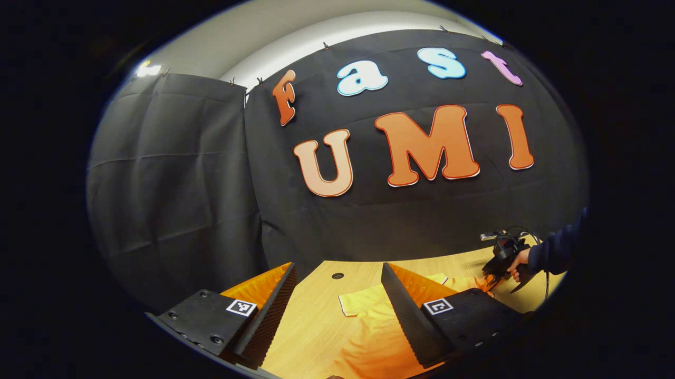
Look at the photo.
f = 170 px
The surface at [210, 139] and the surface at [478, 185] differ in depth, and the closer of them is the surface at [478, 185].
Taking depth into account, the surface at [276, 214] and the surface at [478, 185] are 96 cm apart.
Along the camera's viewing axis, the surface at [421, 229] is 63 cm out.
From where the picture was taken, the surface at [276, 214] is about 86 cm away.
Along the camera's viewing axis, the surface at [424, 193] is 59 cm out.
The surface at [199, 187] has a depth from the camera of 61 cm.
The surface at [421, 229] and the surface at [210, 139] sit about 117 cm from each other.
